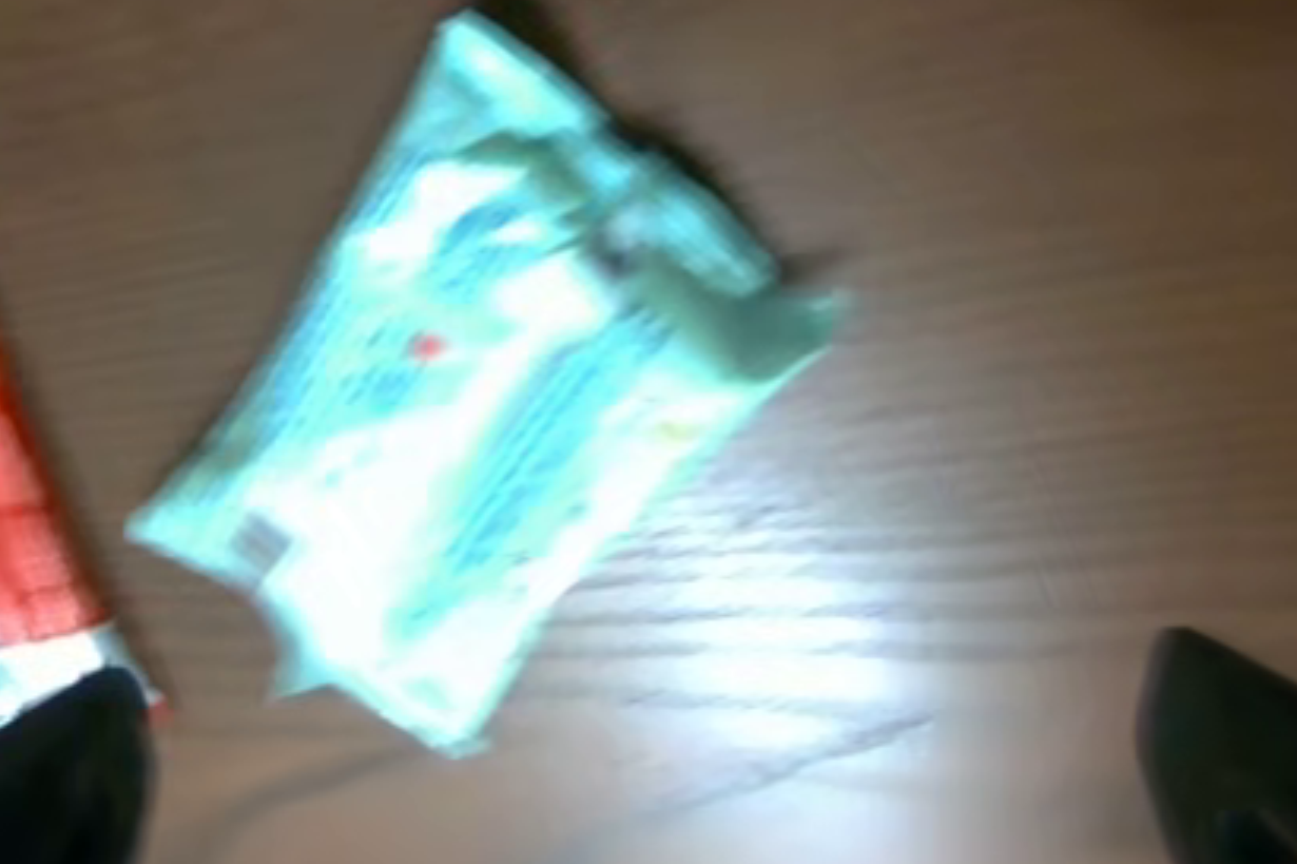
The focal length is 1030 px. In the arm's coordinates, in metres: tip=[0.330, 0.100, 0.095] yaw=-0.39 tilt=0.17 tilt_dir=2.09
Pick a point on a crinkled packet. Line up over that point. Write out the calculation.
Crinkled packet: pixel (548, 330)
Where the gripper would land: (697, 377)
Error right in the picture ≈ -0.028 m
Error up in the picture ≈ 0.007 m
Picture right, in the arm's axes = (cos(yaw), sin(yaw)) = (cos(-0.39), sin(-0.39)) = (0.925, -0.380)
Picture up, in the arm's axes = (-sin(yaw), cos(yaw)) = (0.380, 0.925)
Move = error right × picture right + error up × picture up = -0.028 × (0.925, -0.380) + 0.007 × (0.380, 0.925) = (-0.023, 0.017) m
Target = tip + move = (0.330, 0.100) + (-0.023, 0.017) = (0.307, 0.117) m
Length of the move = √((-0.023)² + 0.017²) = 0.029 m
Lined up before moving (within 0.02 m)? 0.029 ≥ 0.02, so no
